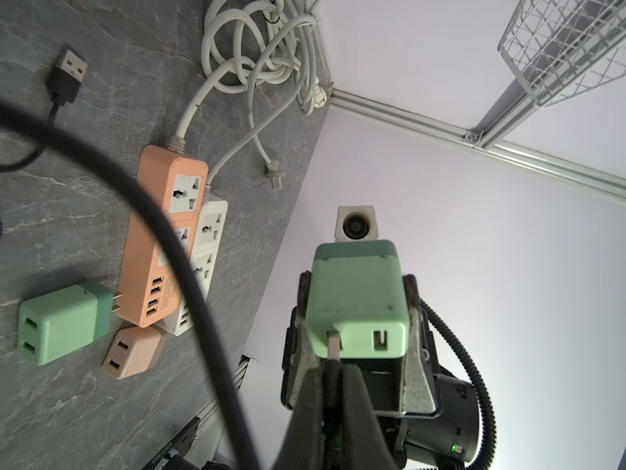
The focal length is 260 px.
<question>In terms of depth, which comes first from the camera: the green adapter at (357, 301) or the spot at (114, 427)?</question>
<answer>The green adapter at (357, 301)</answer>
<question>Estimate depth: the spare USB plug at (68, 71).</question>
<answer>16.4cm</answer>
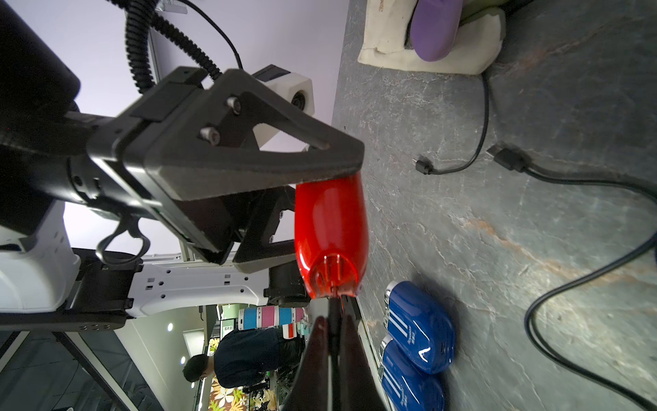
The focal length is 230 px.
<question>In terms of depth, which comes first from the camera: the glossy red shell at (330, 235) or the spot at (431, 55)?</question>
<answer>The glossy red shell at (330, 235)</answer>
<question>Estimate depth: the spot at (347, 336).</question>
<answer>7.7cm</answer>
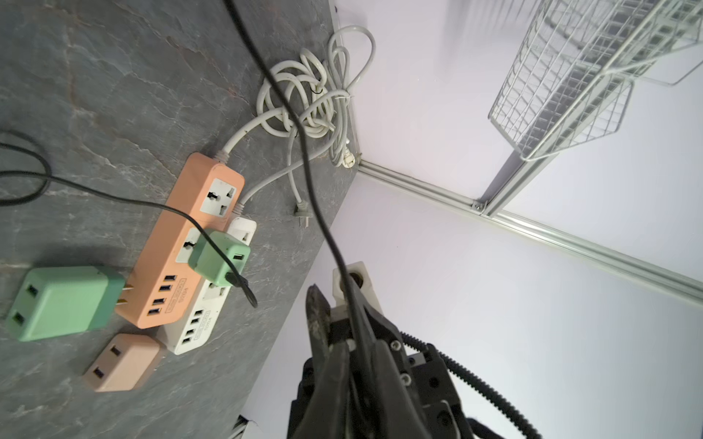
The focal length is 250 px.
<question>In terms of depth, which comes first from the camera: the spot at (207, 323) or the spot at (140, 23)?</question>
<answer>The spot at (140, 23)</answer>
<question>Estimate depth: the spot at (116, 209).</question>
<answer>20.0cm</answer>
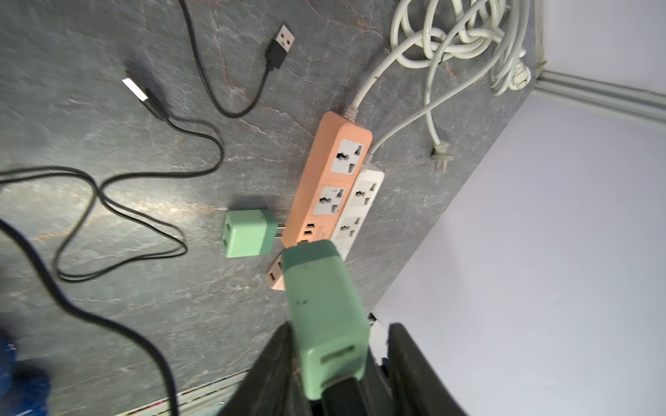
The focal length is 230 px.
<question>In terms of depth, which comes first from the camera: the white power strip at (361, 202) or the mint charger adapter at (324, 295)?</question>
<answer>The mint charger adapter</answer>
<question>Estimate depth: the spot at (392, 252).</question>
<answer>52.8cm</answer>
